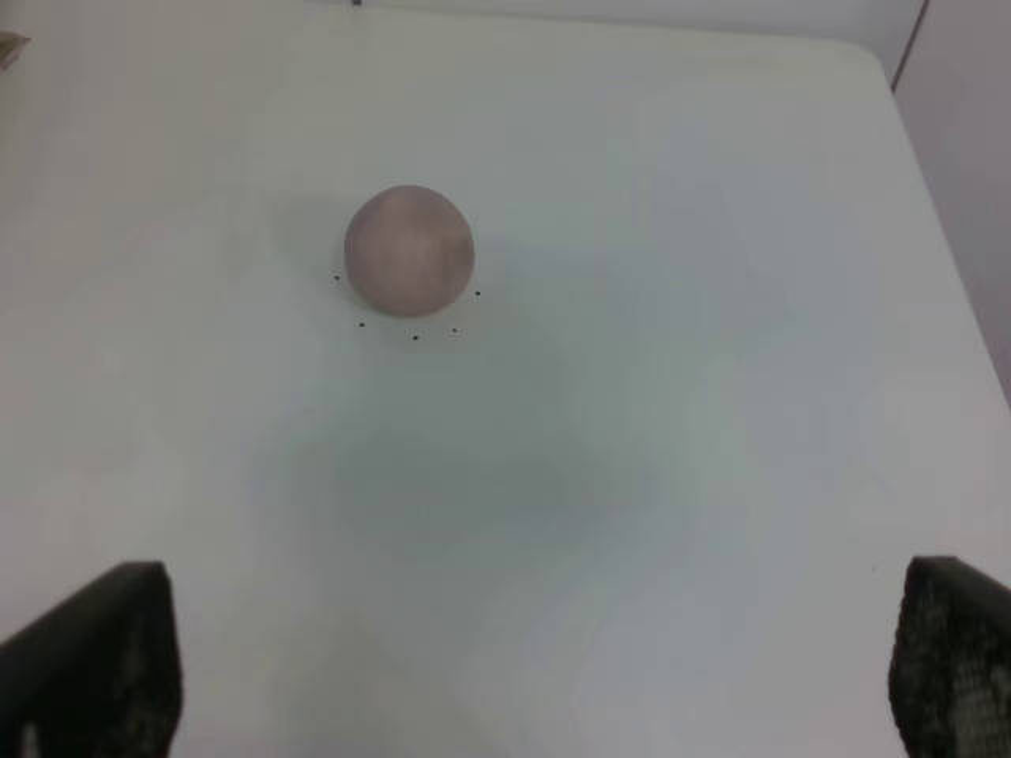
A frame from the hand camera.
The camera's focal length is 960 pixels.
Can you estimate how wide the peach actually is? Round it. approximately 6 centimetres
Tell me the distance from the camera to the peach. Round it. approximately 40 centimetres
